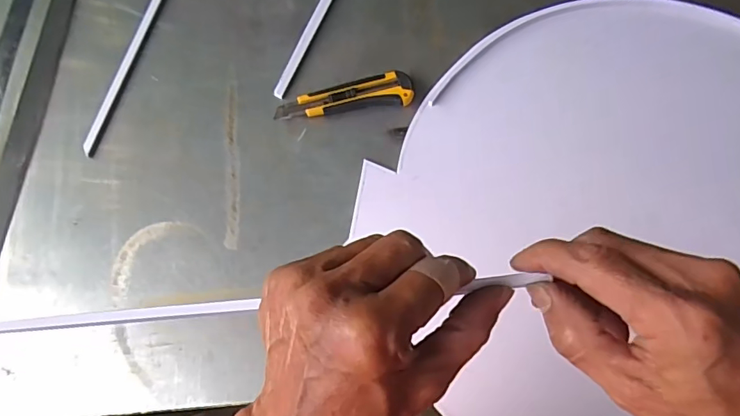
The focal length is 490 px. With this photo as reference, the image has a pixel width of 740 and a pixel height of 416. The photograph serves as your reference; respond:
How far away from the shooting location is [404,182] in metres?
0.569

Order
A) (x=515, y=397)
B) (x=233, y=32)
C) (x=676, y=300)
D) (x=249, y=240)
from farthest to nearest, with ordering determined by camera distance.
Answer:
(x=233, y=32) → (x=249, y=240) → (x=515, y=397) → (x=676, y=300)

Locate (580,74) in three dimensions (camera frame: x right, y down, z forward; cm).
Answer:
(24.9, -15.8, 58.1)

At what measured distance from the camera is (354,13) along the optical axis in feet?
2.023

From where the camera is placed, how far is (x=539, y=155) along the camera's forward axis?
0.582 meters

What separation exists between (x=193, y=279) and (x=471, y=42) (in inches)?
17.37

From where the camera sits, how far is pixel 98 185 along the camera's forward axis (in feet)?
1.898

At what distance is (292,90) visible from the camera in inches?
23.60

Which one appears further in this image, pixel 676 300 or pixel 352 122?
pixel 352 122

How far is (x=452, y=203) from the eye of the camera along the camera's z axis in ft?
1.869

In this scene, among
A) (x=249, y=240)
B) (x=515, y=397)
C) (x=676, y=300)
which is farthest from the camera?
(x=249, y=240)

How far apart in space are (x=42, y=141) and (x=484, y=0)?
0.575 meters

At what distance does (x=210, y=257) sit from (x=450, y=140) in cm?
30.9

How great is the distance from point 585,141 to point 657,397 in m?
0.426

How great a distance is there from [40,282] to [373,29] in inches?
19.30

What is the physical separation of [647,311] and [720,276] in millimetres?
33

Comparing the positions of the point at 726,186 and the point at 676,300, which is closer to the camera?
the point at 676,300

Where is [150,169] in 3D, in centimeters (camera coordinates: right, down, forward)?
(-26.0, -4.5, 58.2)

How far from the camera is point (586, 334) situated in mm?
227

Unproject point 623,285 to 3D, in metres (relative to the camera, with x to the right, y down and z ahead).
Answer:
(0.107, 0.033, 0.207)

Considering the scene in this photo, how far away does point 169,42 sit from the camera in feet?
2.012

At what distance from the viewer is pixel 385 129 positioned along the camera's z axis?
58.1 centimetres

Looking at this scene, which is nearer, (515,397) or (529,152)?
(515,397)
